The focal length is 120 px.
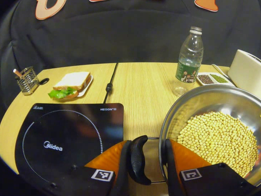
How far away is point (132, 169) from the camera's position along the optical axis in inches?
3.63

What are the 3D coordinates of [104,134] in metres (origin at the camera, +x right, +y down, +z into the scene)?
(-0.047, 0.072, 0.191)

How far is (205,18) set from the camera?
0.345 metres

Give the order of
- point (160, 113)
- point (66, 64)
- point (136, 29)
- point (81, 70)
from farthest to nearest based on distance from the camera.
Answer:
point (66, 64) > point (81, 70) > point (136, 29) > point (160, 113)

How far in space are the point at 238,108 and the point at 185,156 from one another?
21.8 cm

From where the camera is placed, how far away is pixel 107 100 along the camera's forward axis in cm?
33.9

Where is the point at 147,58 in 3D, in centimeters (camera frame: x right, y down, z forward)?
(8.4, -23.2, 56.6)

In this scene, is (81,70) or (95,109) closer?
(95,109)

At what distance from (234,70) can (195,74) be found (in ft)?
0.934

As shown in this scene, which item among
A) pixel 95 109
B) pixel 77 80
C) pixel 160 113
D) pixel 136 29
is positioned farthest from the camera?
pixel 136 29

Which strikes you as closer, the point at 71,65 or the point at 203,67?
the point at 203,67

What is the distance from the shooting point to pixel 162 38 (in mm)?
467

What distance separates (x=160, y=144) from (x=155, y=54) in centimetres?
53.3

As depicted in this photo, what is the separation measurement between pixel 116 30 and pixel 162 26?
0.225 meters

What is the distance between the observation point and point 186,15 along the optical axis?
359 mm

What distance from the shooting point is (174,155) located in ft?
0.302

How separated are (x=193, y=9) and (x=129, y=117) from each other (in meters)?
0.609

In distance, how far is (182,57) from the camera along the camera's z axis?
23.7 cm

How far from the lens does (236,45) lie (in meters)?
0.399

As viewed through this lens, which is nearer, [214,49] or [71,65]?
[214,49]

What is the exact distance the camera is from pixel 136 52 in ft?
1.768

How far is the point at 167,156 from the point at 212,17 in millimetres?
691

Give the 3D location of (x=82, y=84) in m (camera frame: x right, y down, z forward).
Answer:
(-0.158, -0.047, 0.351)
